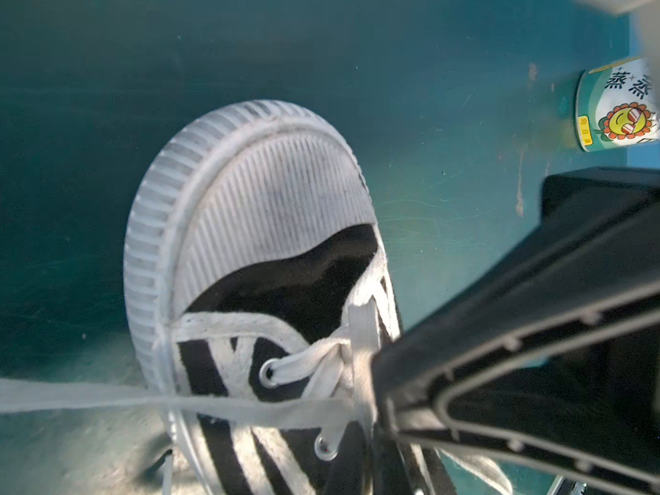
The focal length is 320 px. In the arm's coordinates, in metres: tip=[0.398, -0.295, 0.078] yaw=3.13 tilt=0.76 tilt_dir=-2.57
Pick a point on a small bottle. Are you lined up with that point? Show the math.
Small bottle: at (616, 115)
Where the gripper would land if it went straight down: (340, 409)
Error right in the image ≈ 0.325 m
Error up in the image ≈ 0.150 m
Image right, in the arm's axes = (cos(yaw), sin(yaw)) = (cos(3.13), sin(3.13)) = (-1.000, 0.012)
Image up, in the arm's axes = (-sin(yaw), cos(yaw)) = (-0.012, -1.000)
Move = error right × image right + error up × image up = 0.325 × (-1.000, 0.012) + 0.150 × (-0.012, -1.000) = (-0.327, -0.146) m
Target = tip + move = (0.398, -0.295) + (-0.327, -0.146) = (0.071, -0.441) m
Distance to move = √((-0.327)² + (-0.146)²) = 0.358 m
Lined up (within 0.02 m)? 0.358 ≥ 0.02, so no
